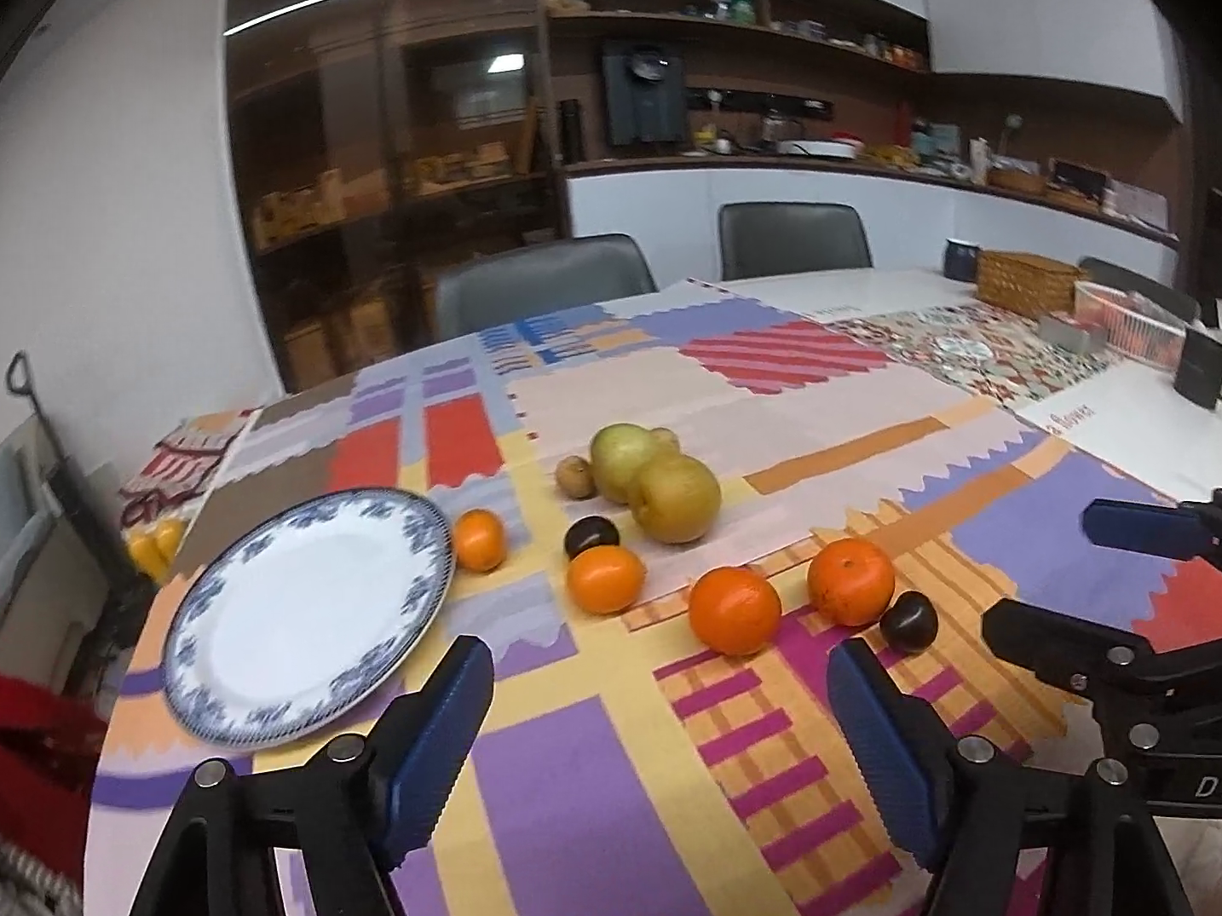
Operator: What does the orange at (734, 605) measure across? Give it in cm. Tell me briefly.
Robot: Maybe 3.8cm.
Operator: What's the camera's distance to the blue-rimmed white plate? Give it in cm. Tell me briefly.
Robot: It's roughly 25.2cm from the lens.
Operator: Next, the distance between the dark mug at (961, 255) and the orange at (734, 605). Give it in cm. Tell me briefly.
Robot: It comes to 104.4cm.
